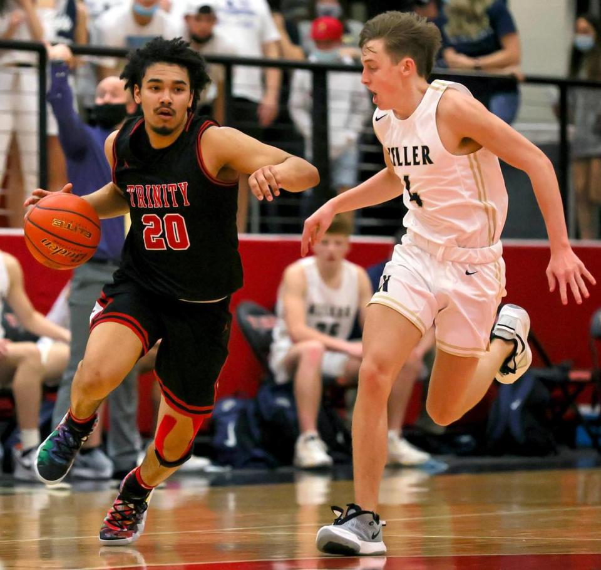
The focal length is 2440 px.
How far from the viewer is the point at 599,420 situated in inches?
797

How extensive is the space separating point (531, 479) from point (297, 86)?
5.03 metres

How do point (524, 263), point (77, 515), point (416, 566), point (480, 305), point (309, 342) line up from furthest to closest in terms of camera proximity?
1. point (524, 263)
2. point (309, 342)
3. point (77, 515)
4. point (480, 305)
5. point (416, 566)

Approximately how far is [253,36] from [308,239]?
350 inches

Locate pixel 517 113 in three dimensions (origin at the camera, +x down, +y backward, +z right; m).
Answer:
(-1.54, -22.00, 1.96)

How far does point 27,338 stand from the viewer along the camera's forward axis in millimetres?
16547

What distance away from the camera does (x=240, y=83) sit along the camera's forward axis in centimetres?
1916

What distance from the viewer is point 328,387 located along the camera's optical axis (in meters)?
18.0

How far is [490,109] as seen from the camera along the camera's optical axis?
2011cm

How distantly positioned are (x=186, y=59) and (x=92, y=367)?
147cm

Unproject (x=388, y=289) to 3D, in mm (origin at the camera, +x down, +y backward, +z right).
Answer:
(19, -9937, 358)

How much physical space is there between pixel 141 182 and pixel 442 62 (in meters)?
10.2

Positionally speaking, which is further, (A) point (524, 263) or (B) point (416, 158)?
(A) point (524, 263)

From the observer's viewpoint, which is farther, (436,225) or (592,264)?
(592,264)

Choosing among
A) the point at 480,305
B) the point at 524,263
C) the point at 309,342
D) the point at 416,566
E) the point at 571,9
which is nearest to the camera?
the point at 416,566

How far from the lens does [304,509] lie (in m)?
12.6

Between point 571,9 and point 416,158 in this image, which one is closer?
point 416,158

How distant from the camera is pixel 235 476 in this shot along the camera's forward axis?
632 inches

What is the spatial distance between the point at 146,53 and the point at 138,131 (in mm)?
360

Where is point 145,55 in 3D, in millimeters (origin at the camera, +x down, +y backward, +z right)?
(-970, -10312, -655)

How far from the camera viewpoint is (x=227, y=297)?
10.5 m

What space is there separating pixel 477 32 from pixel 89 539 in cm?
1047

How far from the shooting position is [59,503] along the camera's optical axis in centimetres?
1302
